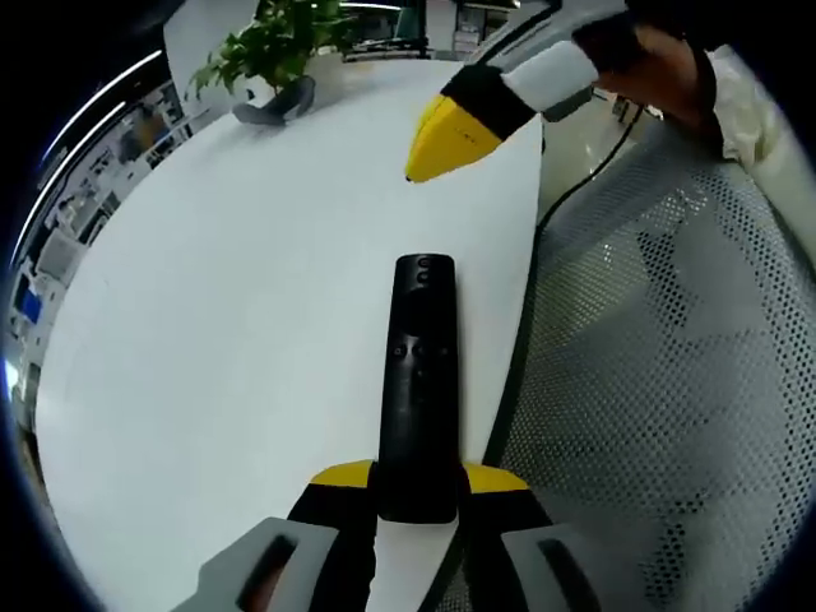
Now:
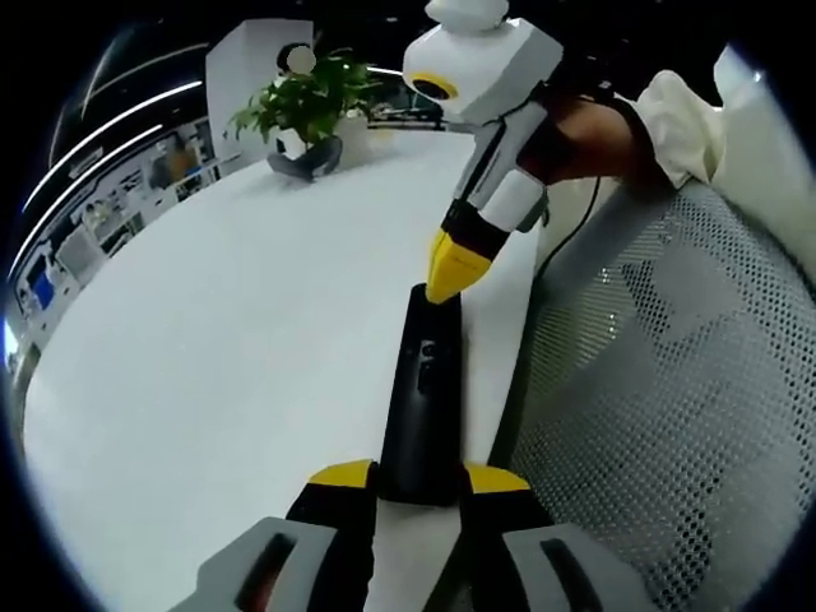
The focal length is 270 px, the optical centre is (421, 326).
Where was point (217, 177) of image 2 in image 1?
[189, 135]
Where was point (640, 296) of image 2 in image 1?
[657, 274]
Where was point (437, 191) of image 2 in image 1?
hidden
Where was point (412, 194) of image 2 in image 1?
[395, 129]
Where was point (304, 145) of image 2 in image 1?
[272, 90]
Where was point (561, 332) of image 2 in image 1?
[567, 295]
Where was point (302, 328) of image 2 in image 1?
[285, 301]
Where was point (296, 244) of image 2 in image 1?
[270, 200]
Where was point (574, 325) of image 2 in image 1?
[581, 290]
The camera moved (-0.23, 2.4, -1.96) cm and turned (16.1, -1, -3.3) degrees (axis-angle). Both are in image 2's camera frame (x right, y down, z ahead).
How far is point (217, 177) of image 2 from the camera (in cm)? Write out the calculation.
Same point in image 1: (189, 135)
Lens distortion: too large to triangulate
Estimated depth: about 205.6 cm
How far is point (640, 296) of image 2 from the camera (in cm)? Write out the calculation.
Same point in image 1: (657, 274)
Lens distortion: too large to triangulate
Estimated depth: about 11.2 cm
